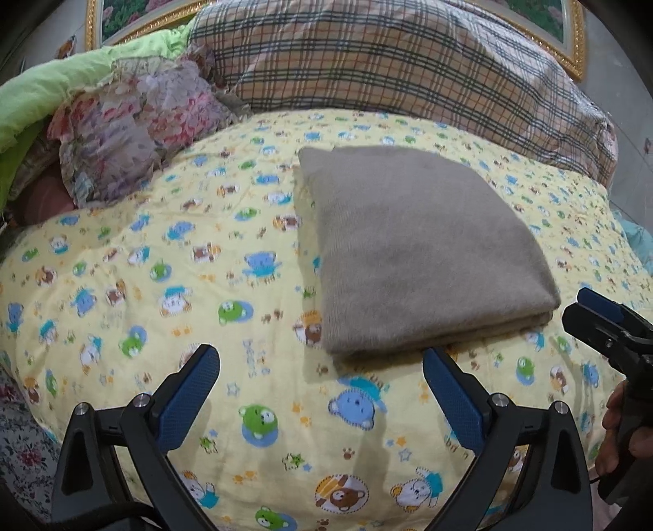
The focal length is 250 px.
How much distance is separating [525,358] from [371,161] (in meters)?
0.254

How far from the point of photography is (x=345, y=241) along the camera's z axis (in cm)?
16.7

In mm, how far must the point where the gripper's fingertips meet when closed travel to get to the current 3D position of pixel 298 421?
54

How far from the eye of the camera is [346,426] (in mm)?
130

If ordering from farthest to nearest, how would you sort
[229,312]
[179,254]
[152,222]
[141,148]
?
1. [141,148]
2. [152,222]
3. [179,254]
4. [229,312]

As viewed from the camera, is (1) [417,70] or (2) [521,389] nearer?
(2) [521,389]

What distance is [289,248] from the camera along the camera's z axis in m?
0.237

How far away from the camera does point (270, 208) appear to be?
0.282 metres

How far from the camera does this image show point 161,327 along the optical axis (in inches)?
6.47

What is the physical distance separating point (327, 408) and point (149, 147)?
467 mm

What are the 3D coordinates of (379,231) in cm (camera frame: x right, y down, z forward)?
(4.0, -3.0, 16.8)

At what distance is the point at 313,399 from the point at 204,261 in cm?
15.8

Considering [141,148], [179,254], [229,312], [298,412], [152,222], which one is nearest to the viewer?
[298,412]

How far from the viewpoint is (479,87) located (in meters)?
0.386

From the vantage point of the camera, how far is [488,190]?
0.824 ft

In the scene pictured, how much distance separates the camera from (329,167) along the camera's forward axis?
0.240 m

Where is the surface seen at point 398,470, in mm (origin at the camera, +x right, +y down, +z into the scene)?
(45, 115, 111)

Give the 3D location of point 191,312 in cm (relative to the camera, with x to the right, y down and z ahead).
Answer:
(-10.2, 2.9, 17.8)

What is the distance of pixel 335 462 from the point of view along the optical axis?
0.116 m

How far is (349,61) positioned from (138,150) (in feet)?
1.520

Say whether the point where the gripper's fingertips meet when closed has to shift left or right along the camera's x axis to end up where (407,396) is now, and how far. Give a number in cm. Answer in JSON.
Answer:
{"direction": "right", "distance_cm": 5.5}

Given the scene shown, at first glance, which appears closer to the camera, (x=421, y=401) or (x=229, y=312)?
(x=421, y=401)

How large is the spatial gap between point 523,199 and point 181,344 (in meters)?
0.582

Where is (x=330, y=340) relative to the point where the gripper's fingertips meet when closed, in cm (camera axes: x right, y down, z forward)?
(0.5, 0.1, 0.6)

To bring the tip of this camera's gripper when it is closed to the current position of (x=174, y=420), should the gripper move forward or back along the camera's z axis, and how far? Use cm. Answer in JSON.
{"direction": "back", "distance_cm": 6.5}

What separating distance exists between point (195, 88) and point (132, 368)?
0.551m
